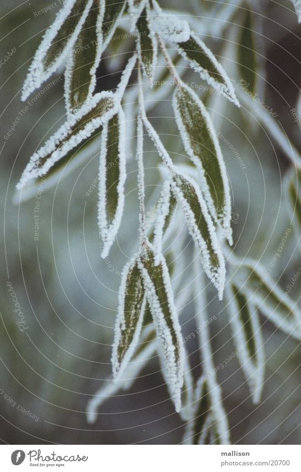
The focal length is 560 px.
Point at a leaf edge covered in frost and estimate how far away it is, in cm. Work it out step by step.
Pixel: (198, 159)
Opposite edges: (181, 84), (231, 243)
Apparent size = sqrt((231 - 181)**2 + (243 - 84)**2) = 167 px
Actual size ~ 5.8 cm
Distance from the camera = focal length * actual size / apparent size = 560 * 5.8 / 167 = 19.4 cm
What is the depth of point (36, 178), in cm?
19.1
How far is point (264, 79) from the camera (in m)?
0.20
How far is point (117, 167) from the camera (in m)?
0.19
